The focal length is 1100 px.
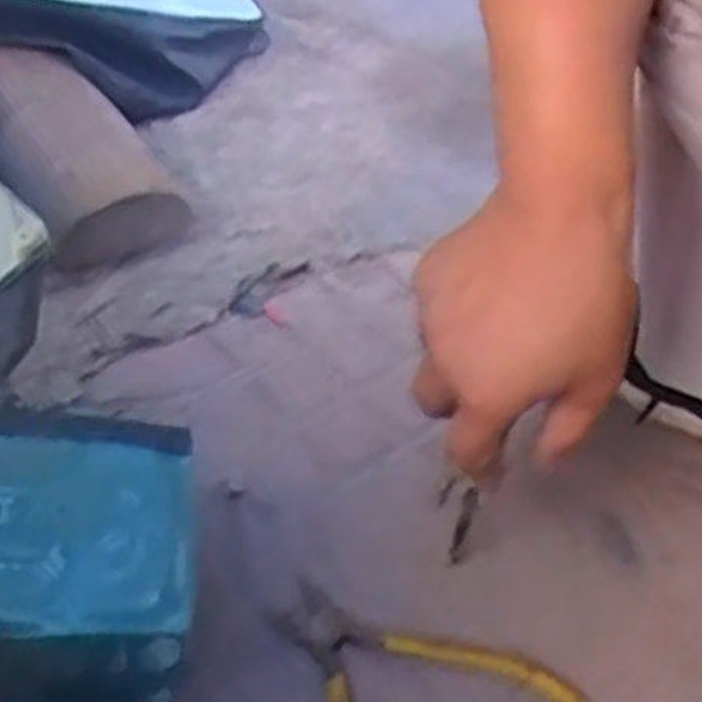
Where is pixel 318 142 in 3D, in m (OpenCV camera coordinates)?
(-0.025, -0.157, 0.823)

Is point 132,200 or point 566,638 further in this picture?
point 132,200

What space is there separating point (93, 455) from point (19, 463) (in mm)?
33

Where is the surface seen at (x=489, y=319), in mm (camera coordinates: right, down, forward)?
(55, -13, 452)

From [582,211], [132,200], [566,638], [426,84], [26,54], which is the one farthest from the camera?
[426,84]

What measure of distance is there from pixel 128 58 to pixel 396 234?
0.763 ft

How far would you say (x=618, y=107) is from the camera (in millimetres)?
431

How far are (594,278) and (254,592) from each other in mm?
245

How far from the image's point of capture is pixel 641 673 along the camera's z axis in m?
0.588

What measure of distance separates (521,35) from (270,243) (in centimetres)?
34.9

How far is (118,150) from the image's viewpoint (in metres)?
0.705

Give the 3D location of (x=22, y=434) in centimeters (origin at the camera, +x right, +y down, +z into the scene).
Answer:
(-15.0, 3.8, 49.2)

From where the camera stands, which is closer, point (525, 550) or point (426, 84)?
point (525, 550)

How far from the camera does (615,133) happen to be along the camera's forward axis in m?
0.433

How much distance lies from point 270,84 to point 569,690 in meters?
0.511

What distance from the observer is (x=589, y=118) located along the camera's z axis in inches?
17.00

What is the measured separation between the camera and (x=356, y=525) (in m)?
0.620

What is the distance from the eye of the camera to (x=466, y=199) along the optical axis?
83.9 centimetres

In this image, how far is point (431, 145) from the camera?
847 millimetres

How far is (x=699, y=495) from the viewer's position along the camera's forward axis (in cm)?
67.8

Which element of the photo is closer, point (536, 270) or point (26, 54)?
point (536, 270)

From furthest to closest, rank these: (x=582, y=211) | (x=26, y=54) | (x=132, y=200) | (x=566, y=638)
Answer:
(x=26, y=54) > (x=132, y=200) > (x=566, y=638) > (x=582, y=211)

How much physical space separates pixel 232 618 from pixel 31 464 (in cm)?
14.2
